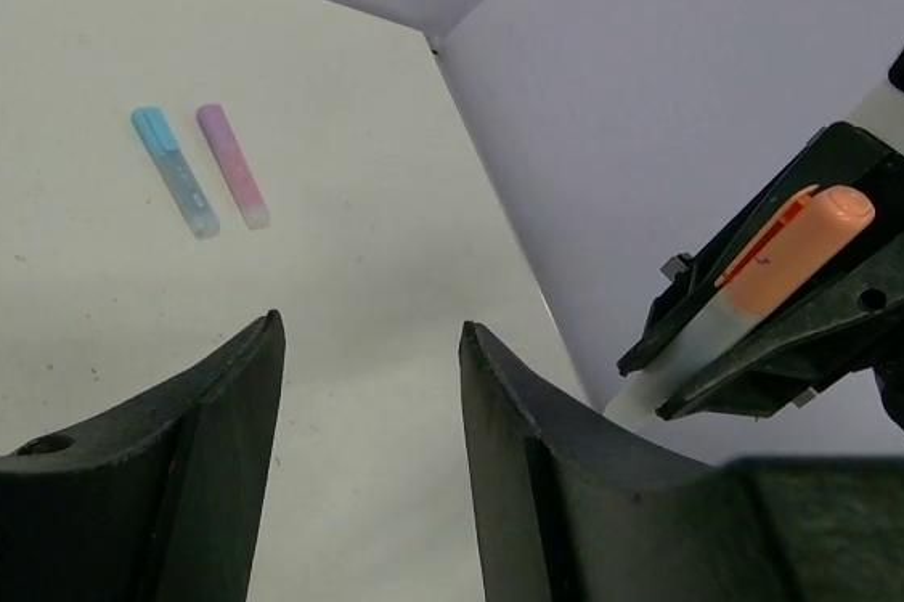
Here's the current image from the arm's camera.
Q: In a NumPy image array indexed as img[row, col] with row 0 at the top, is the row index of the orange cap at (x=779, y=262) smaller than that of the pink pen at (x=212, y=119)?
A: no
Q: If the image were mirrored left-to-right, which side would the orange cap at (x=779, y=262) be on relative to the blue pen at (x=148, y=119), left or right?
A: left
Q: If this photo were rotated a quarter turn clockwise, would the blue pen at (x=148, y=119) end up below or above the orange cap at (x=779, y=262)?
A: above
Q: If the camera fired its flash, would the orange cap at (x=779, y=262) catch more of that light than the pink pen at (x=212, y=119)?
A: yes
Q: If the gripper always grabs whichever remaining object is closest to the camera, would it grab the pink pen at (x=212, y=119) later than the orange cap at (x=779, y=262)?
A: yes
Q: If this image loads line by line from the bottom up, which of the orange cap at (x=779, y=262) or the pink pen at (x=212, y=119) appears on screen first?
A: the orange cap
